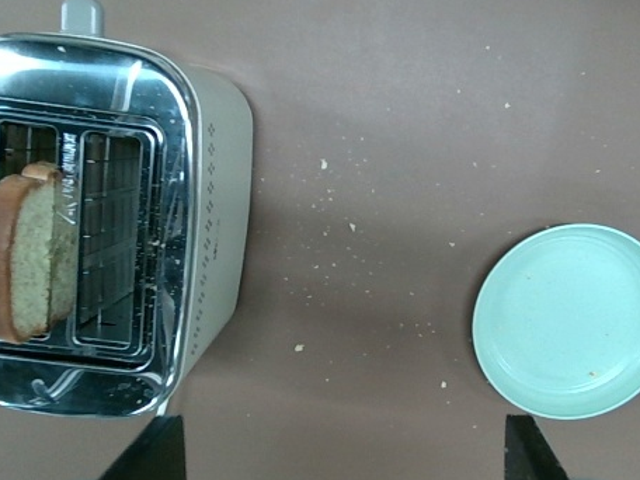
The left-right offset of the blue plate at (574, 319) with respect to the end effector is 0.203 m right.
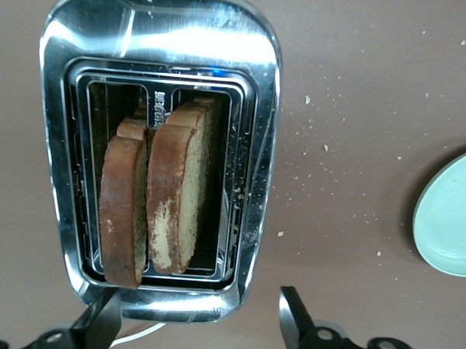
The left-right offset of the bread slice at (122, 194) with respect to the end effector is 0.042 m left.
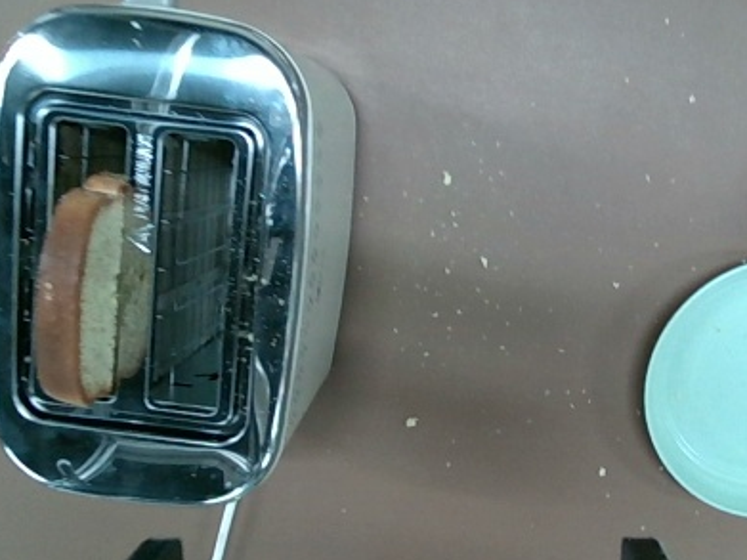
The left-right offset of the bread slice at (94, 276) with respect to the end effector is 0.147 m left.
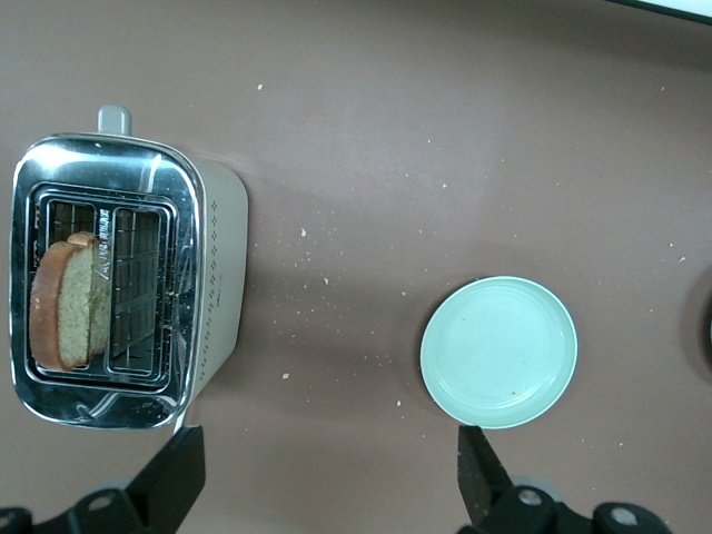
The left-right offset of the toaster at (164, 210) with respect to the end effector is 0.146 m left.
